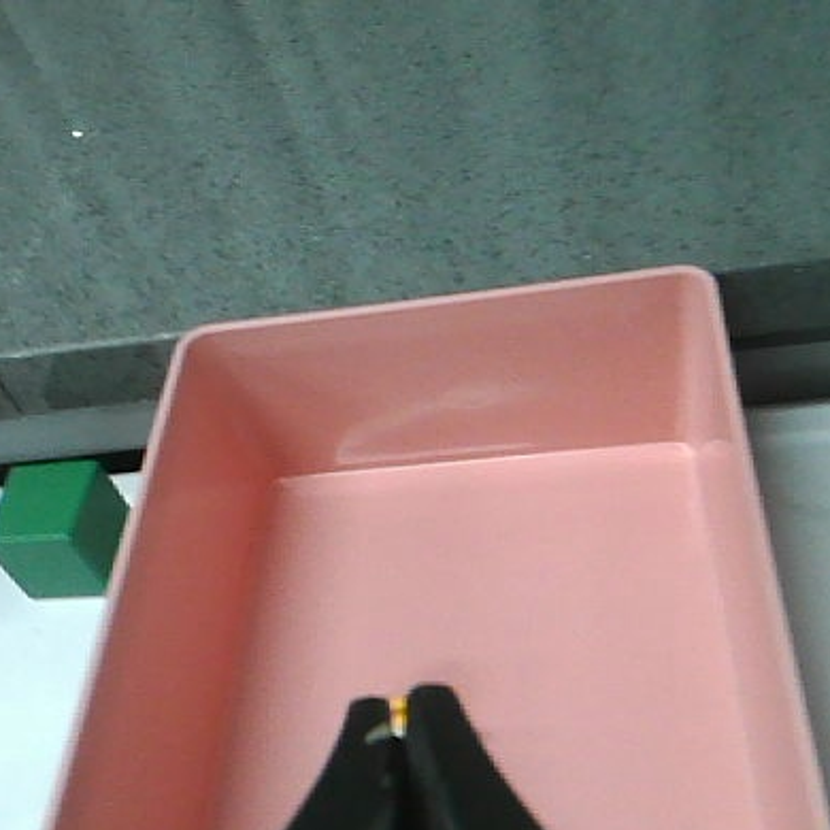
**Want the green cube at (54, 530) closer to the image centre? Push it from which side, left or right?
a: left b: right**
a

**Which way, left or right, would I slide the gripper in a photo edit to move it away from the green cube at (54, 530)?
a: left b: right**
b

